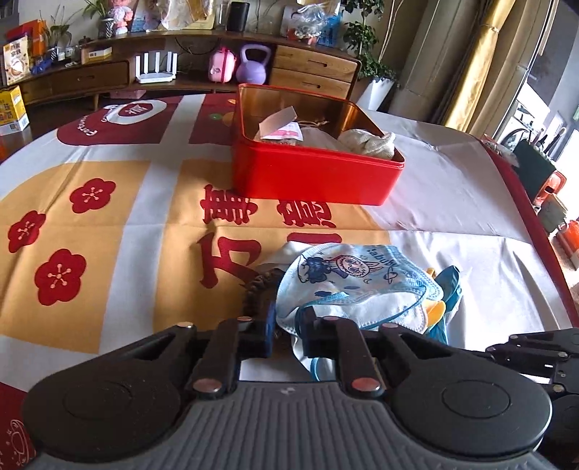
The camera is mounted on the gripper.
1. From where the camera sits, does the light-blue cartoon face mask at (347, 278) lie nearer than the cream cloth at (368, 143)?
Yes.
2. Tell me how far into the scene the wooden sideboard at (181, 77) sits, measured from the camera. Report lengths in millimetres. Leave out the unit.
1339
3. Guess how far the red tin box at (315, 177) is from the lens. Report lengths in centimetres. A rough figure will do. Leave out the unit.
25
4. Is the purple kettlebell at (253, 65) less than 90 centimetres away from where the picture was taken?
No.
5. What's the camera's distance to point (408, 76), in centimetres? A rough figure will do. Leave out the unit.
141
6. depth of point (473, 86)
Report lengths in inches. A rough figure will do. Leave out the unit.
45
